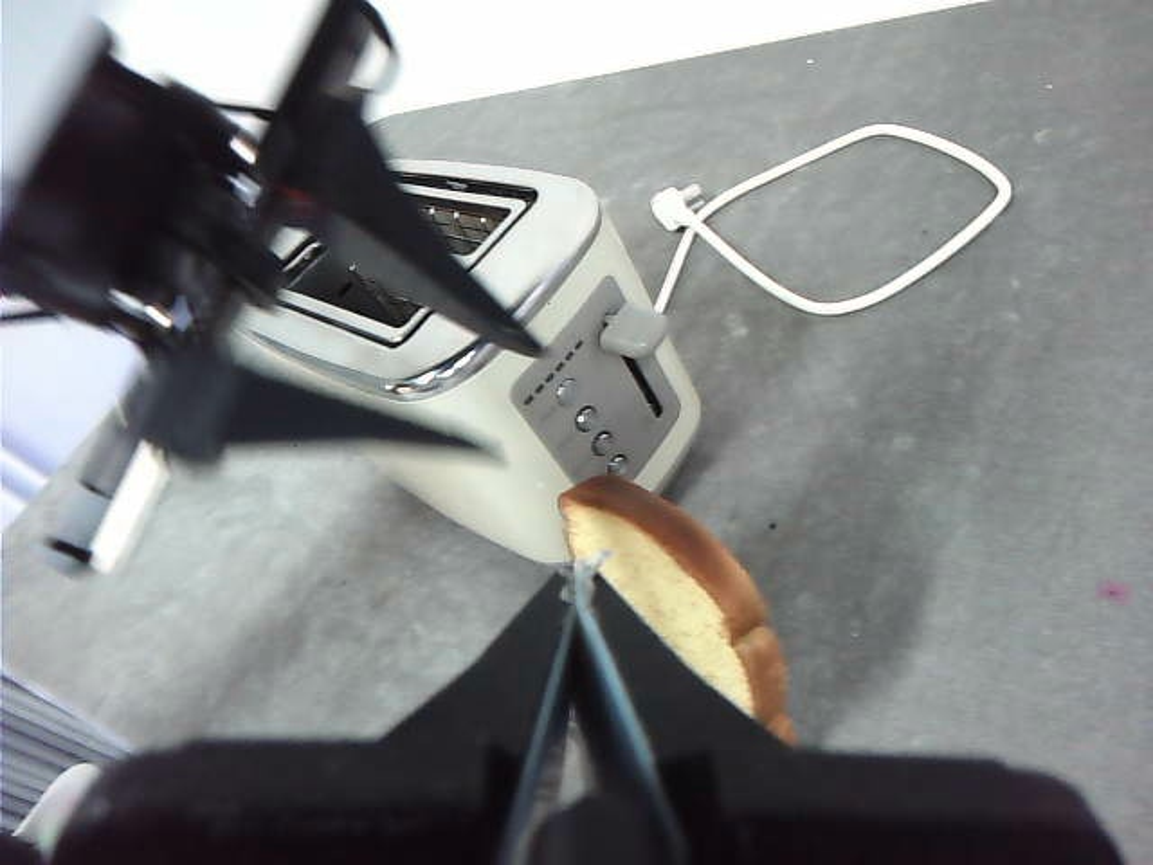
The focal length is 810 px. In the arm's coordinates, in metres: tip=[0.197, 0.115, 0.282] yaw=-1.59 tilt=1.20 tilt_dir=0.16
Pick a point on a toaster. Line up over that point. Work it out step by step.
Toaster: pixel (566, 415)
Spot straight below the gripper: below the image
Gap right in the image ≈ -0.076 m
Gap up in the image ≈ 0.214 m
Image right, in the arm's axes = (cos(yaw), sin(yaw)) = (cos(-1.59), sin(-1.59)) = (-0.019, -1.000)
Image up, in the arm's axes = (-sin(yaw), cos(yaw)) = (1.000, -0.019)
Move = gap right × image right + gap up × image up = -0.076 × (-0.019, -1.000) + 0.214 × (1.000, -0.019) = (0.215, 0.072) m
Goal = tip + move = (0.197, 0.115) + (0.215, 0.072) = (0.412, 0.187) m
Length of the move = √(0.215² + 0.072²) = 0.227 m
Lined up already (within 0.02 m)? 0.227 ≥ 0.02, so no
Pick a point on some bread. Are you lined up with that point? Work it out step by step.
Bread: pixel (671, 568)
Spot straight below the gripper: below the image
Gap right in the image ≈ -0.027 m
Gap up in the image ≈ 0.105 m
Image right, in the arm's axes = (cos(yaw), sin(yaw)) = (cos(-1.59), sin(-1.59)) = (-0.019, -1.000)
Image up, in the arm's axes = (-sin(yaw), cos(yaw)) = (1.000, -0.019)
Move = gap right × image right + gap up × image up = -0.027 × (-0.019, -1.000) + 0.105 × (1.000, -0.019) = (0.106, 0.025) m
Goal = tip + move = (0.197, 0.115) + (0.106, 0.025) = (0.303, 0.140) m
Length of the move = √(0.106² + 0.025²) = 0.109 m
Lined up (within 0.02 m)? 0.109 ≥ 0.02, so no
